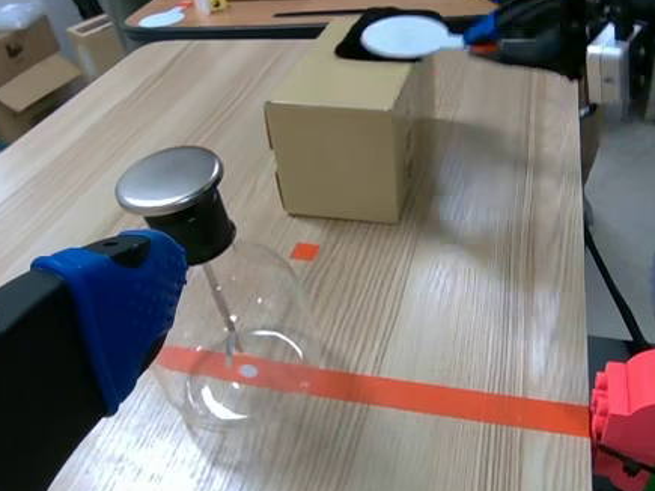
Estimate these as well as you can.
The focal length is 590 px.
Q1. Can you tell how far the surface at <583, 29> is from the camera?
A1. roughly 414 mm

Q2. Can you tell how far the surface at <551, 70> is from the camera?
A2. roughly 444 mm

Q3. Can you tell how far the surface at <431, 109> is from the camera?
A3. roughly 569 mm

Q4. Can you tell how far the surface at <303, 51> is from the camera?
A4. roughly 774 mm

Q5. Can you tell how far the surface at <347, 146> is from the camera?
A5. roughly 438 mm

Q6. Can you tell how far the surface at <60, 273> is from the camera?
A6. roughly 87 mm

